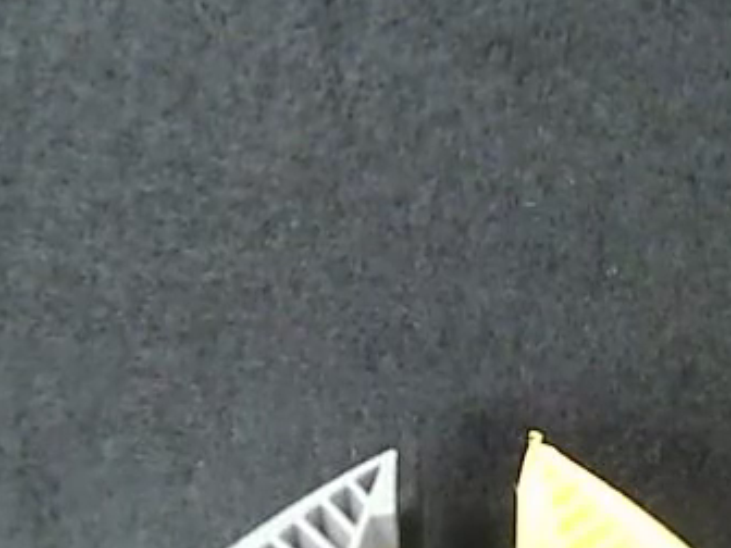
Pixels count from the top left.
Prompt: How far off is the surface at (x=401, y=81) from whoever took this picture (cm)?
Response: 14.8cm.

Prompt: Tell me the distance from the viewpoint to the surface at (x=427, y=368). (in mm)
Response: 144mm.

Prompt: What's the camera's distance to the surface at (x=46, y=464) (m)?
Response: 0.155m.

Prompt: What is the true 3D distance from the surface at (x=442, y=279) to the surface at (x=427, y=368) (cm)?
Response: 1.3cm.

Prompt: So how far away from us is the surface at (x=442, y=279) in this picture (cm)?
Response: 14.5cm.

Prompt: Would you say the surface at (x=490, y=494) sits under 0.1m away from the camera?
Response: No.

